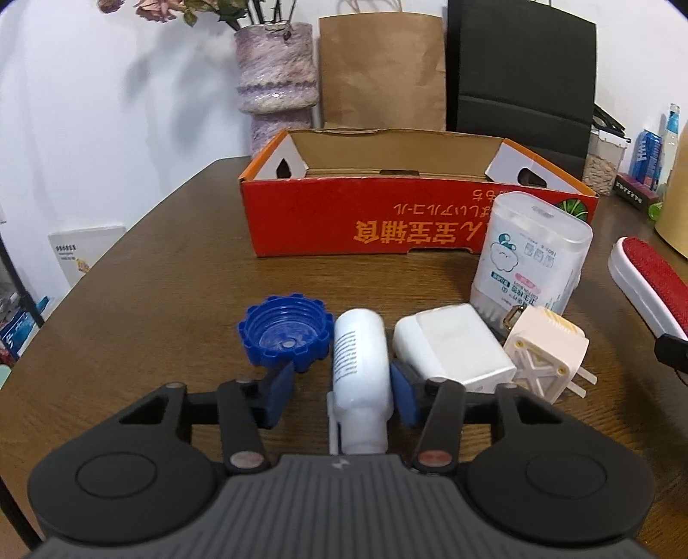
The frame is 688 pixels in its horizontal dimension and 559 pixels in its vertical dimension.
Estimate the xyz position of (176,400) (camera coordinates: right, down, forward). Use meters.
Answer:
(-0.048, 0.033, 0.080)

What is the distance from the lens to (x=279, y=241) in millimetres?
260

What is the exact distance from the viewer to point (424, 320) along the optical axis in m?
0.166

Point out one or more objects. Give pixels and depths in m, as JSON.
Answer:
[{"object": "red box", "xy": [387, 219], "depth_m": 0.246}, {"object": "table", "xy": [171, 275], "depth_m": 0.256}, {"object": "blue cap", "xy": [285, 331], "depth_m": 0.183}]

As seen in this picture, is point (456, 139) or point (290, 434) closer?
point (290, 434)

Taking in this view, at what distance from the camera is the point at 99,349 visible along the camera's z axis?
0.185 metres

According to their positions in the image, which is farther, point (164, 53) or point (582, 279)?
point (164, 53)

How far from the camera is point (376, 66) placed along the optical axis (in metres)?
0.422

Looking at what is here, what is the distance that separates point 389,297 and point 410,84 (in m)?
0.388

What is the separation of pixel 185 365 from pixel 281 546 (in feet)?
0.551

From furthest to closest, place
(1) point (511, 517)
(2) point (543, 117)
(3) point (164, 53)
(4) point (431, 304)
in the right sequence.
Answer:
(3) point (164, 53) → (2) point (543, 117) → (4) point (431, 304) → (1) point (511, 517)

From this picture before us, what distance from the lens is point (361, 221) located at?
247 mm

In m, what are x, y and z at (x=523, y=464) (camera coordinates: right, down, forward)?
(0.037, 0.037, 0.051)

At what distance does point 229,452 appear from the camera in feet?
0.200

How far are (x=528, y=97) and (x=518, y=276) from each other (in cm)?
40.2

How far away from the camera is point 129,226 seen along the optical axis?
718mm

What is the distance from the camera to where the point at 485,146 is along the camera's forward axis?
0.412 meters

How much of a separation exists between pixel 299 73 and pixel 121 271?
1.208 ft
